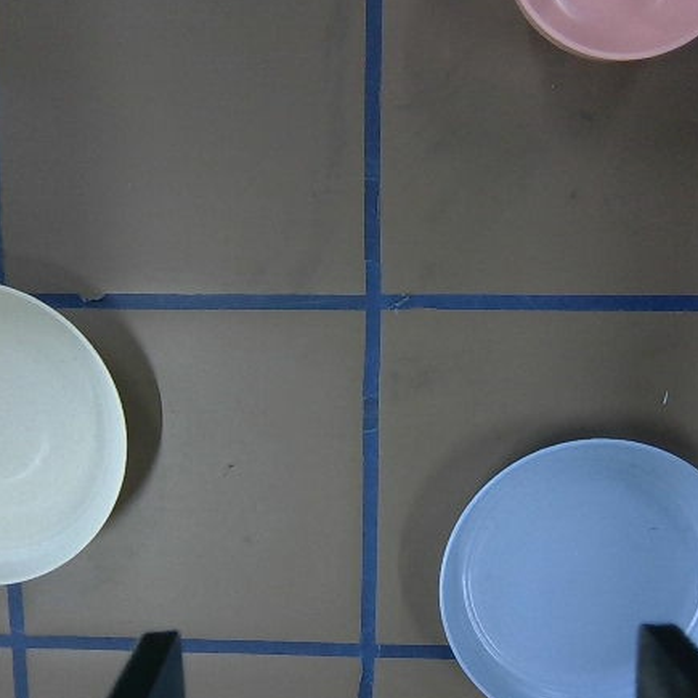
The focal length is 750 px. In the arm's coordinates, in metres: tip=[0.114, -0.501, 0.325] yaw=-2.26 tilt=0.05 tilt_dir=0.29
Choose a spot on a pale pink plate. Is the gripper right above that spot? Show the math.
Pale pink plate: pixel (594, 23)
Where the gripper would land: (391, 420)
Error right in the image ≈ 0.126 m
Error up in the image ≈ 0.241 m
Image right, in the arm's axes = (cos(yaw), sin(yaw)) = (cos(-2.26), sin(-2.26)) = (-0.636, -0.772)
Image up, in the arm's axes = (-sin(yaw), cos(yaw)) = (0.772, -0.636)
Move = error right · image right + error up · image up = 0.126 · (-0.636, -0.772) + 0.241 · (0.772, -0.636) = (0.106, -0.251) m
Goal = tip + move = (0.114, -0.501) + (0.106, -0.251) = (0.220, -0.752) m
Length of the move = √(0.106² + (-0.251)²) = 0.272 m
Lined up (within 0.02 m)? 0.272 ≥ 0.02, so no
